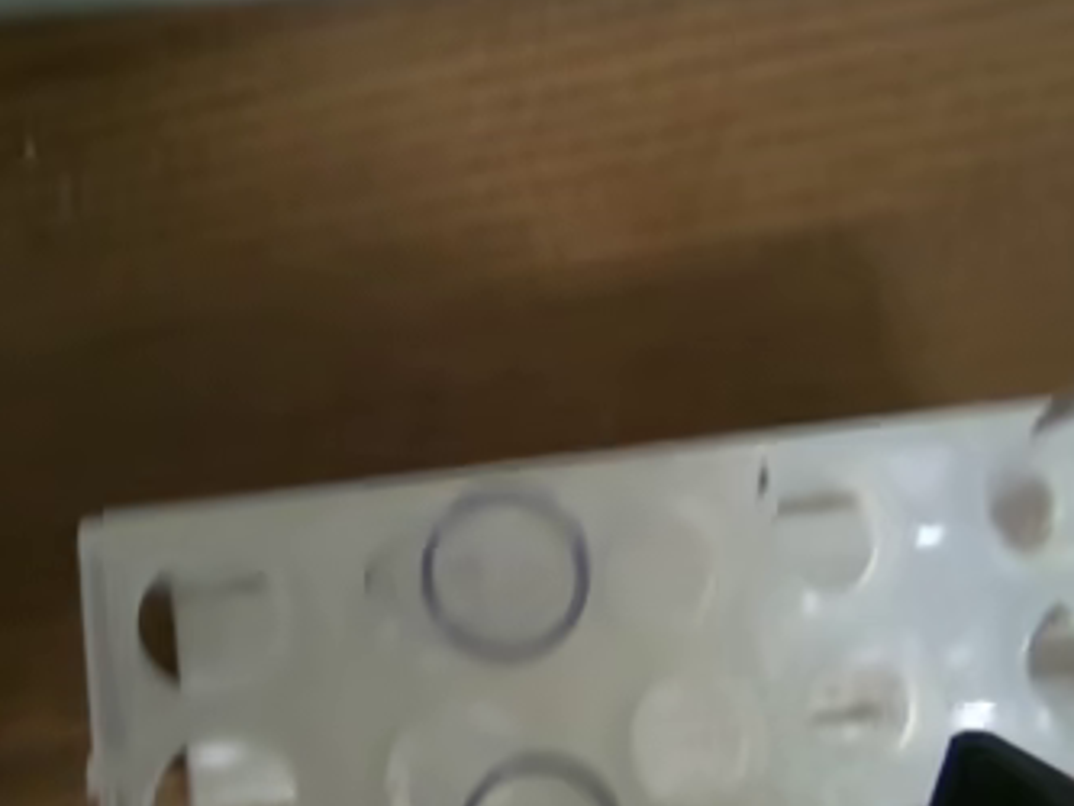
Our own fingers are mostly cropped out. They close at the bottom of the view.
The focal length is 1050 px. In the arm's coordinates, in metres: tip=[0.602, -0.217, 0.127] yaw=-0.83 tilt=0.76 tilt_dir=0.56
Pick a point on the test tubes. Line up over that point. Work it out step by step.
Test tubes: at (507, 569)
Going straight down, the gripper lands at: (410, 768)
Error right in the picture ≈ 0.012 m
Error up in the picture ≈ 0.026 m
Picture right, in the arm's axes = (cos(yaw), sin(yaw)) = (cos(-0.83), sin(-0.83)) = (0.675, -0.738)
Picture up, in the arm's axes = (-sin(yaw), cos(yaw)) = (0.738, 0.675)
Move = error right × picture right + error up × picture up = 0.012 × (0.675, -0.738) + 0.026 × (0.738, 0.675) = (0.027, 0.009) m
New position = tip + move = (0.602, -0.217) + (0.027, 0.009) = (0.629, -0.208) m
Distance to move = √(0.027² + 0.009²) = 0.028 m
Already lined up (within 0.02 m)? 0.028 ≥ 0.02, so no
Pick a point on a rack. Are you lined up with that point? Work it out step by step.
Rack: at (691, 681)
Going straight down, the gripper lands at: (410, 768)
Error right in the picture ≈ 0.037 m
Error up in the picture ≈ 0.012 m
Picture right, in the arm's axes = (cos(yaw), sin(yaw)) = (cos(-0.83), sin(-0.83)) = (0.675, -0.738)
Picture up, in the arm's axes = (-sin(yaw), cos(yaw)) = (0.738, 0.675)
Move = error right × picture right + error up × picture up = 0.037 × (0.675, -0.738) + 0.012 × (0.738, 0.675) = (0.034, -0.019) m
New position = tip + move = (0.602, -0.217) + (0.034, -0.019) = (0.636, -0.236) m
Distance to move = √(0.034² + (-0.019)²) = 0.039 m
Lined up (within 0.02 m)? 0.039 ≥ 0.02, so no
